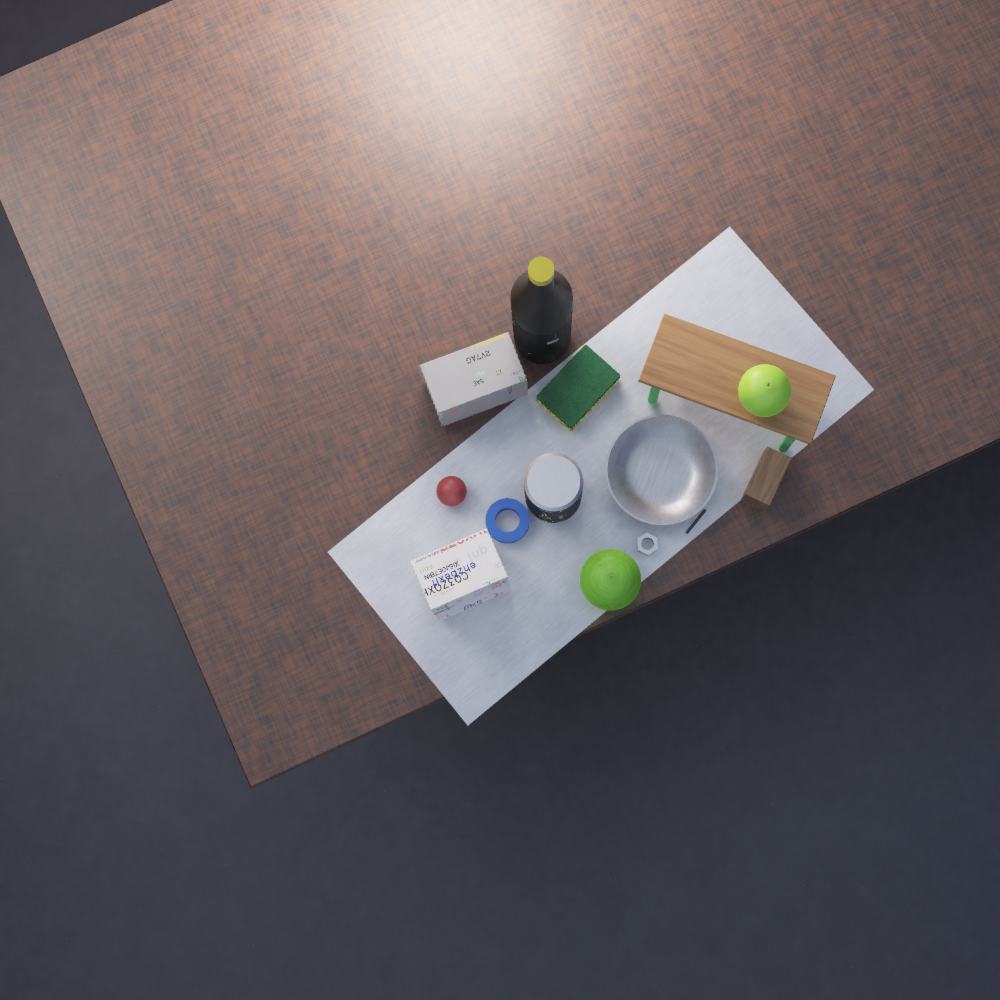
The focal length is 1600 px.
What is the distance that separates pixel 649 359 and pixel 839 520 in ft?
3.728

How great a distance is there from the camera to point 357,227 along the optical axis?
7.102 feet

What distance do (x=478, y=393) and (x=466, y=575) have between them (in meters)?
0.253

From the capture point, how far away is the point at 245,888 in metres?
2.954

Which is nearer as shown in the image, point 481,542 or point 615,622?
point 481,542

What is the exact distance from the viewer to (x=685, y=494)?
82.20 inches

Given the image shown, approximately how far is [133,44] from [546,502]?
34.57 inches

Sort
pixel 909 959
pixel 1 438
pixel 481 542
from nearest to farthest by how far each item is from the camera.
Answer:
pixel 481 542 → pixel 909 959 → pixel 1 438

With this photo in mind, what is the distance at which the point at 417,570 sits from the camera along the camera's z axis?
1.927 meters

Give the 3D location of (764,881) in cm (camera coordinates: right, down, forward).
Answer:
(48.3, 69.7, 292.8)

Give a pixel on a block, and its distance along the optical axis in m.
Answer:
(766, 479), 2.042 m

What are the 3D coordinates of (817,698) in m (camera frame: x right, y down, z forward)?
(0.589, 0.368, 2.976)

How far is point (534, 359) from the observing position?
82.96 inches

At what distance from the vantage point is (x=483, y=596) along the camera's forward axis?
6.616ft

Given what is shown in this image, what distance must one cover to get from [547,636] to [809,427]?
1.399ft

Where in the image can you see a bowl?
(661, 469)

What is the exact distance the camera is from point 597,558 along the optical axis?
2023 mm

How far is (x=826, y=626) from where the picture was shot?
299.6 cm

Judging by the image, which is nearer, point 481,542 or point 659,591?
point 481,542
